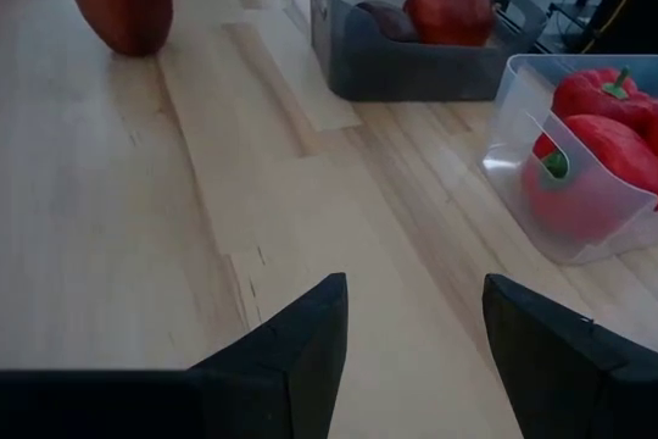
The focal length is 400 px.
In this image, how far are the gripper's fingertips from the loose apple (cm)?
31.9 cm.

